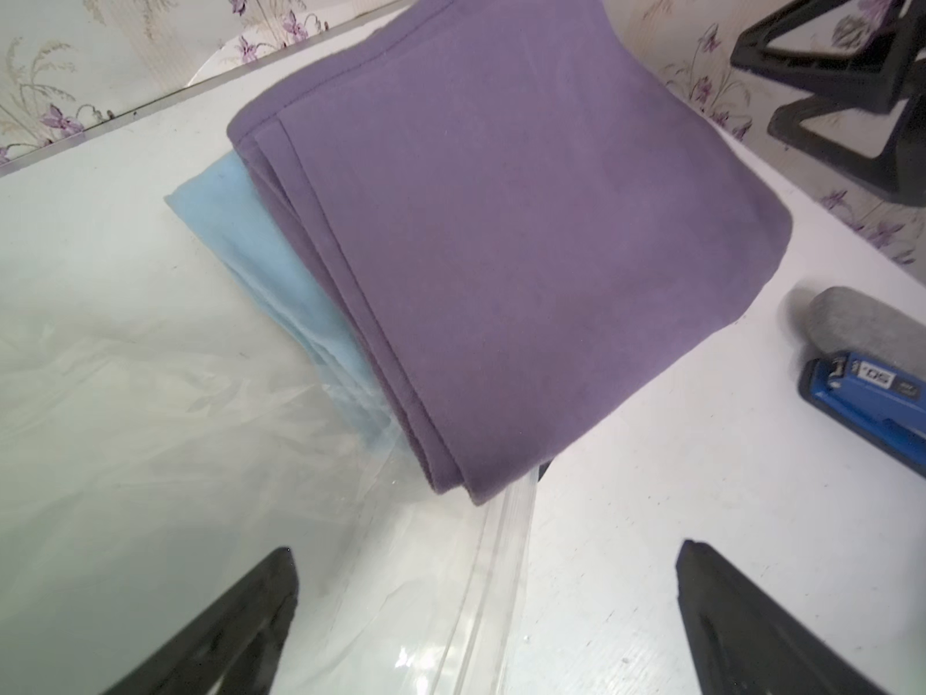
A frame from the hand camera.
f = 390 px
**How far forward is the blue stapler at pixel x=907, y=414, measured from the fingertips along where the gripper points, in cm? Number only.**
15.2

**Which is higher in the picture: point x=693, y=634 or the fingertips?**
the fingertips

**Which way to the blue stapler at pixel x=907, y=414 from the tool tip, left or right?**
right

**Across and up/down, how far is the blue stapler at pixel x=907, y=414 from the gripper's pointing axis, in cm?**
right: 28.2 and down: 7.2

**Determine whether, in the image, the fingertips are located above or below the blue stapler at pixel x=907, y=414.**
below

